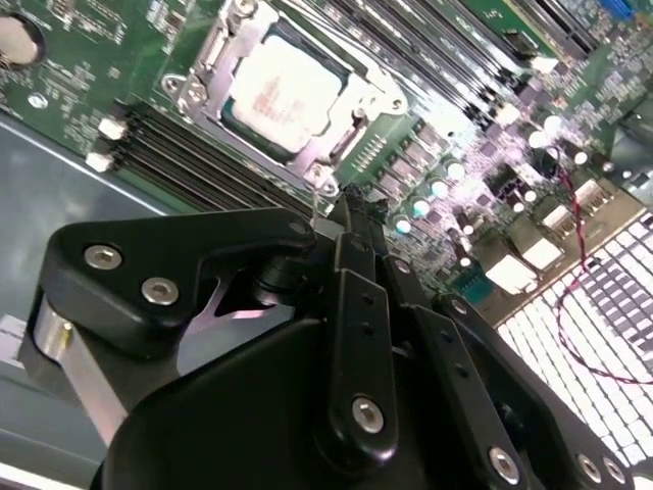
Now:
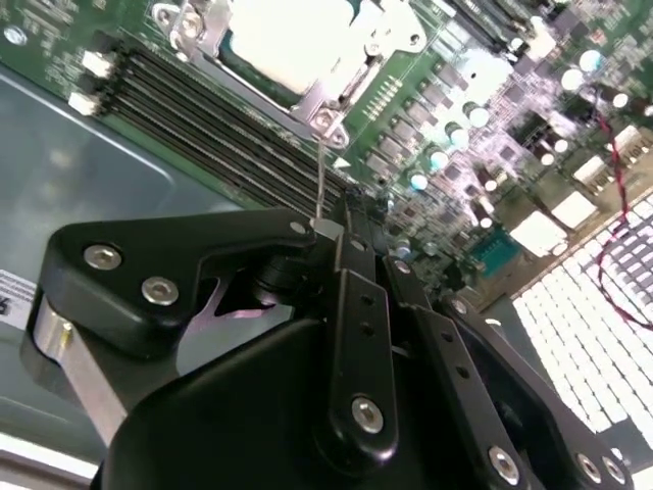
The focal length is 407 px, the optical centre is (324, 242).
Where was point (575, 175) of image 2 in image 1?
[544, 220]
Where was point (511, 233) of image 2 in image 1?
[487, 273]
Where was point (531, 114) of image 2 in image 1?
[503, 167]
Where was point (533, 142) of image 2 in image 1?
[505, 192]
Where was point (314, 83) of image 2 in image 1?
[307, 142]
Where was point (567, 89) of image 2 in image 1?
[534, 147]
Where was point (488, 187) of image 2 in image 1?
[466, 231]
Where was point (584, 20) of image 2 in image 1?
[546, 89]
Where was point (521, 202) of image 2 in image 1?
[496, 245]
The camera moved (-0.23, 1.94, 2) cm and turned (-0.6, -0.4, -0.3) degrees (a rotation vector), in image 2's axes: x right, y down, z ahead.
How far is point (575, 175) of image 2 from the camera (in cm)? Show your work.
Same point in image 1: (544, 220)
Lens distortion: small
Without the rotation = (544, 220) rotated by (0.6, 0.4, 0.3) degrees = (548, 217)
Shift in y = 217 - 175 = 42 px
Pixels from centre = 217 - 242 = -25 px
Depth = (focal length * move down - pixels from centre * move ahead) / shift = (407 * 1.94 - (-25) * 2) / 42 = (789.58 - (-50)) / 42 = 839.58 / 42 = 20.0 cm
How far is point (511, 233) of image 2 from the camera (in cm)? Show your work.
Same point in image 1: (487, 273)
Lens distortion: small
Without the rotation = (487, 273) rotated by (0.6, 0.4, 0.3) degrees = (490, 270)
Shift in y = 270 - 233 = 37 px
Pixels from centre = 270 - 242 = 28 px
Depth = (focal length * move down - pixels from centre * move ahead) / shift = (407 * 1.94 - 28 * 2) / 37 = (789.58 - 56) / 37 = 733.58 / 37 = 19.8 cm
